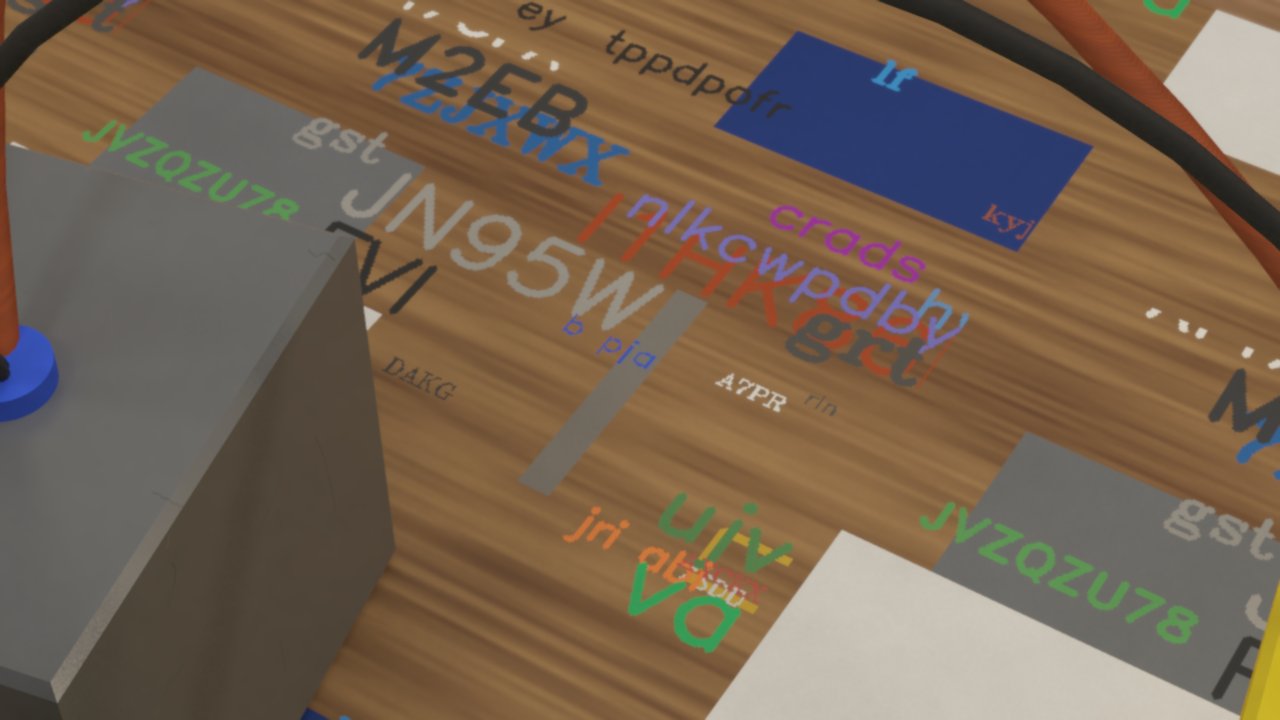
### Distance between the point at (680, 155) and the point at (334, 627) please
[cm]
I'd say 16.4 centimetres.

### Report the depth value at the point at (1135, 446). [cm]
Approximately 56.1 centimetres.

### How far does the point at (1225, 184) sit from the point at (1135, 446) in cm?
That's roughly 27.7 centimetres.

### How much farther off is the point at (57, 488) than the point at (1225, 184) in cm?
Around 14.1 centimetres, I think.

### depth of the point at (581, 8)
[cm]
Around 66.1 centimetres.

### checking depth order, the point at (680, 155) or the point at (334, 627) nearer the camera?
The nearer one is the point at (334, 627).

